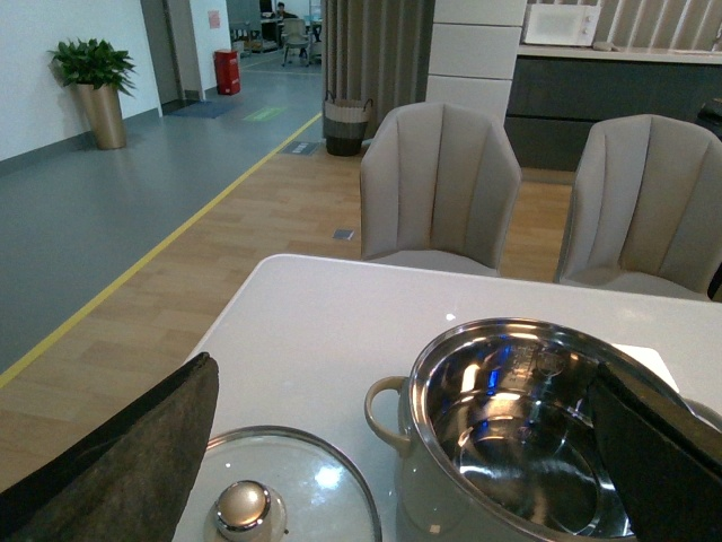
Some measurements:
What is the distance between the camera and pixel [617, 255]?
144.0 centimetres.
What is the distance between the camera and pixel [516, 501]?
41.6 centimetres.
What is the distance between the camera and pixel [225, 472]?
46.8 centimetres.
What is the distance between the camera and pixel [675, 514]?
7.6 centimetres.
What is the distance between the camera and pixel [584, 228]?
133.8 centimetres.
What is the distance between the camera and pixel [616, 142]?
129.1 centimetres.
